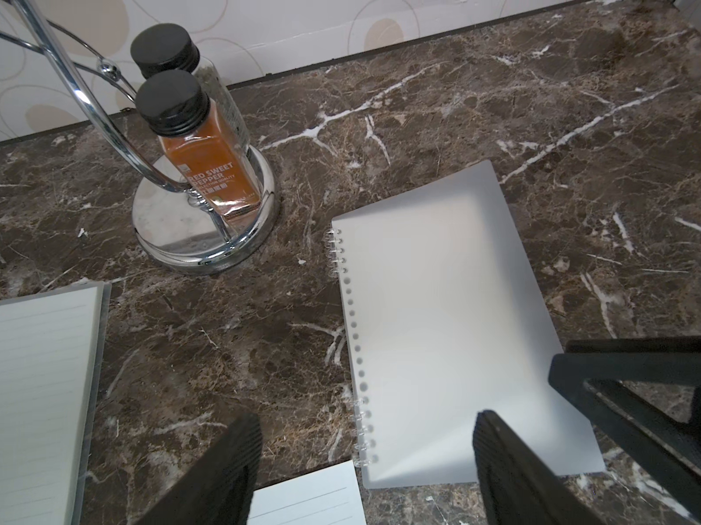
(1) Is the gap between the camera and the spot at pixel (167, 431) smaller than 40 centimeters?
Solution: yes
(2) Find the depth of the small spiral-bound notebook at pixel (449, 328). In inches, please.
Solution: 9.9 inches
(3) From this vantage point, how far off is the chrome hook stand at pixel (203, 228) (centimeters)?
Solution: 28.6 centimeters
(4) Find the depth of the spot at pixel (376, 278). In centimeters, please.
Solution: 27.3 centimeters
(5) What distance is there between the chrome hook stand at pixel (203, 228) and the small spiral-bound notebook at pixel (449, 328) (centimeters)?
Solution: 24.2 centimeters
